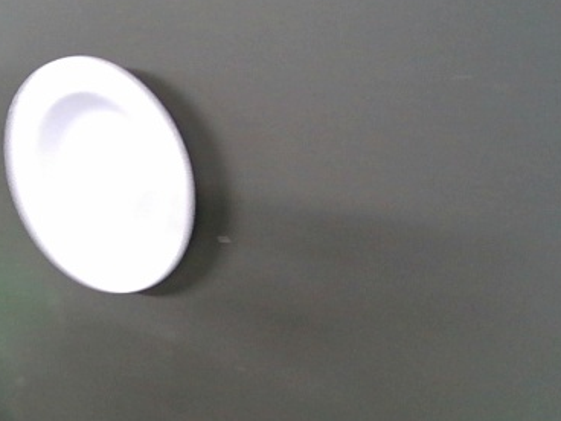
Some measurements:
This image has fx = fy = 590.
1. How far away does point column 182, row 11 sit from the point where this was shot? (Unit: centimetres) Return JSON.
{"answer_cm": 48.3}
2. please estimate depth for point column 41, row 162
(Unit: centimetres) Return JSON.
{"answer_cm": 57.0}
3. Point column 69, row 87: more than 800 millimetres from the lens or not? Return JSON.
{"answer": false}
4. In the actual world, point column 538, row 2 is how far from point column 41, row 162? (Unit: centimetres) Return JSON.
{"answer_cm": 44.5}
